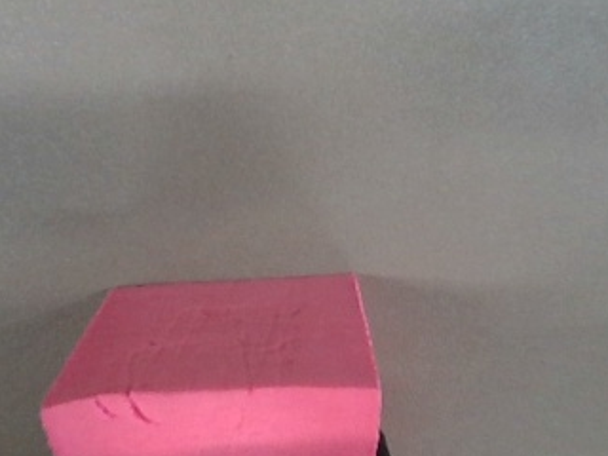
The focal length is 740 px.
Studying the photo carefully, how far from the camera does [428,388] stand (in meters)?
0.194

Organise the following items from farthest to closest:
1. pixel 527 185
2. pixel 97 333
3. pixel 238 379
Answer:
pixel 527 185, pixel 97 333, pixel 238 379

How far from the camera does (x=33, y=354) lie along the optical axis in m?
0.191

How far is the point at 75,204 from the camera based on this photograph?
0.591 ft

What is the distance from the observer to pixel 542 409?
196mm

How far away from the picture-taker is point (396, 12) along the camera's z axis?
169 millimetres

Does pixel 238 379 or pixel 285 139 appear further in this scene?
pixel 285 139

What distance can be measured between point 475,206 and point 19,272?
115mm

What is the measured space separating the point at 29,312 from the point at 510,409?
0.127 metres

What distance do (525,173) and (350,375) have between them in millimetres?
77

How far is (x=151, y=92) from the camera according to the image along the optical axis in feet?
0.568

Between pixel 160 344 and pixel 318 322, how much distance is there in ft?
0.108

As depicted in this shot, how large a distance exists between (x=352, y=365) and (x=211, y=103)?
0.242 ft

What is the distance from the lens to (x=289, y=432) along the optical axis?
0.128 meters

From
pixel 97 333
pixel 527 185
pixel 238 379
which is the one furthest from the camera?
pixel 527 185

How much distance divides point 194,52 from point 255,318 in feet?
0.209

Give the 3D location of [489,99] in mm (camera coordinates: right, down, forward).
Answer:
(44, -30, 175)

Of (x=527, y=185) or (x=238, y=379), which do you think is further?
(x=527, y=185)

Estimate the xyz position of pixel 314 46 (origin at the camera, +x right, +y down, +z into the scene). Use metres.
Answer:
(0.002, -0.042, 0.171)

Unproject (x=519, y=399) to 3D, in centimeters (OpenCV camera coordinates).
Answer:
(5.6, 4.5, 19.5)

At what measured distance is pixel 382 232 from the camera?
0.599 feet

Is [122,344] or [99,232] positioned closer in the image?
[122,344]

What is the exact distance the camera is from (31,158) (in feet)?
0.581
